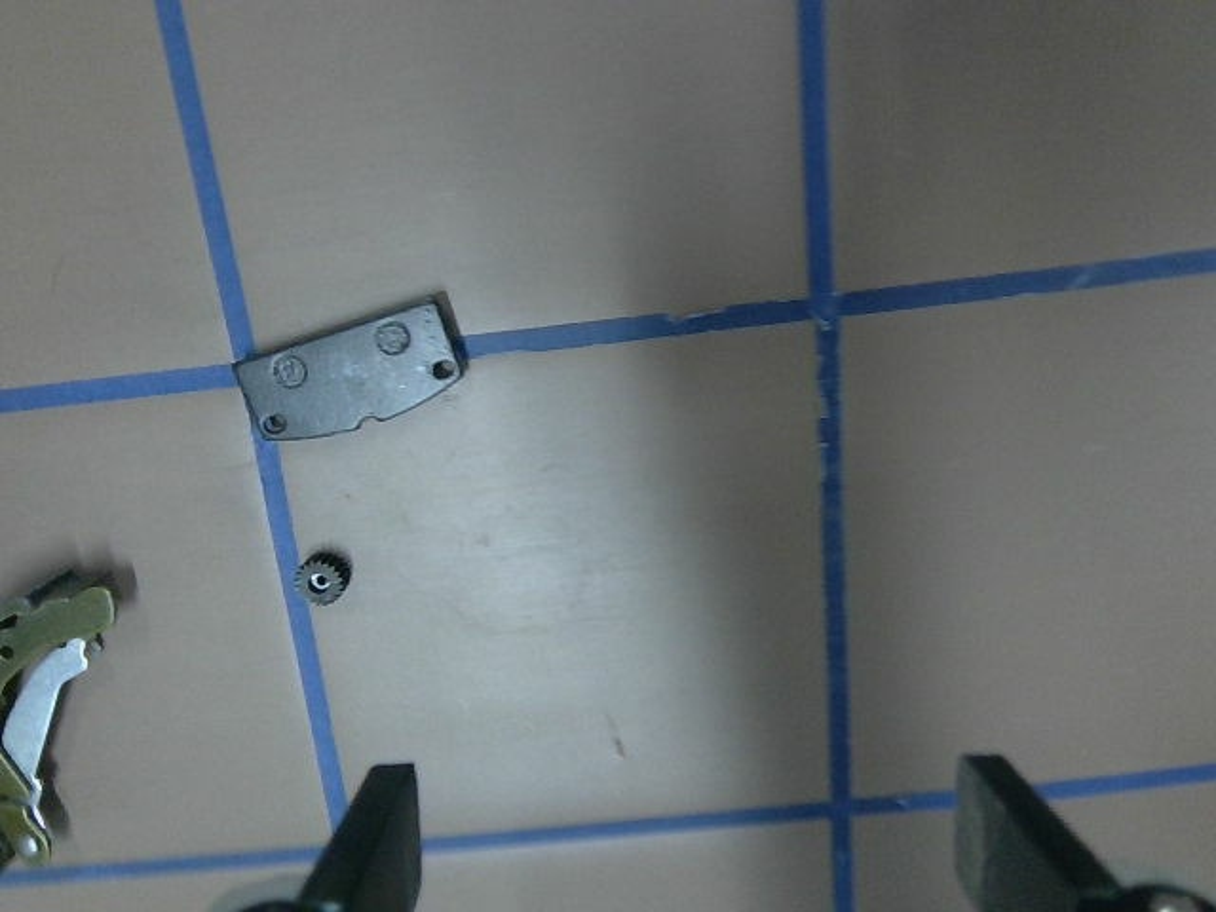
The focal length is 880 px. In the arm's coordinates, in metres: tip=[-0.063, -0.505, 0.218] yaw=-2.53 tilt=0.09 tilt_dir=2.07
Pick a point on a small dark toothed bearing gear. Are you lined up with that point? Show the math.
Small dark toothed bearing gear: pixel (323, 578)
Where the gripper would land: (650, 484)
Gap right in the image ≈ -0.145 m
Gap up in the image ≈ -0.038 m
Image right, in the arm's axes = (cos(yaw), sin(yaw)) = (cos(-2.53), sin(-2.53)) = (-0.819, -0.574)
Image up, in the arm's axes = (-sin(yaw), cos(yaw)) = (0.574, -0.819)
Move = gap right · image right + gap up · image up = -0.145 · (-0.819, -0.574) + (-0.038) · (0.574, -0.819) = (0.097, 0.114) m
Goal = tip + move = (-0.063, -0.505) + (0.097, 0.114) = (0.034, -0.391) m
Distance to move = √(0.097² + 0.114²) = 0.150 m
Lined up (within 0.02 m)? 0.150 ≥ 0.02, so no
